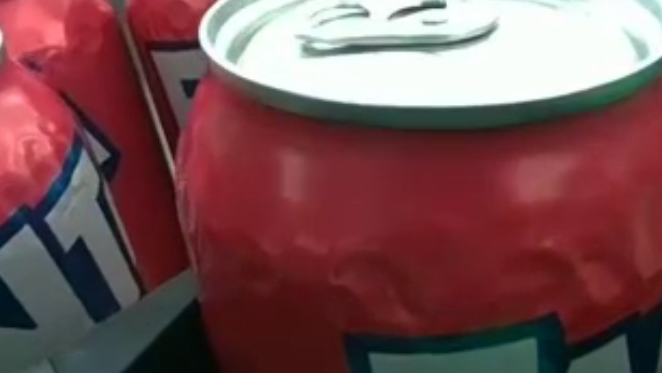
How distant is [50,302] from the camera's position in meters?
0.097

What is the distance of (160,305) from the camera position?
9.1cm

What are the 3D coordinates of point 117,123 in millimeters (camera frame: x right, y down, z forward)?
(-48, -14, 159)

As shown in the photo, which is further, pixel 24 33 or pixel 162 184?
pixel 162 184

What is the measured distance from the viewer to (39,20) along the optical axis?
0.142 metres

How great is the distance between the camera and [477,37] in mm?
76

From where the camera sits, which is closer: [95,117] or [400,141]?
[400,141]

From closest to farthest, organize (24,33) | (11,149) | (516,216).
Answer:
(516,216), (11,149), (24,33)

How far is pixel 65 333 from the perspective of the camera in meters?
0.100

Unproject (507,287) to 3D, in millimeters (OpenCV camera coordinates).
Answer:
(17, 10, 66)

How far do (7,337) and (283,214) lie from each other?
4.7 cm

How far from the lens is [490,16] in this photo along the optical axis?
0.262 feet

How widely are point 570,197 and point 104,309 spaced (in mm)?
74

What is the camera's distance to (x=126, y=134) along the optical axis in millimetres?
162

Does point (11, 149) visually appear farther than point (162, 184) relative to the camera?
No

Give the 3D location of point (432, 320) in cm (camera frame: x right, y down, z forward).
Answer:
(1.0, 1.3, 6.7)

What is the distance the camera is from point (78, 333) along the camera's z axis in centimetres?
10.3

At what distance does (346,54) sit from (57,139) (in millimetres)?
50

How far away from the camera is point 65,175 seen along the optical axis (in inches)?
4.00

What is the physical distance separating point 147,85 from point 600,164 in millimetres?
128

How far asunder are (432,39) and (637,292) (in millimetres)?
34

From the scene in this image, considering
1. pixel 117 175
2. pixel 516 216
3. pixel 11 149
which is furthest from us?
pixel 117 175

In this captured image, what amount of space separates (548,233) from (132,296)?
76mm
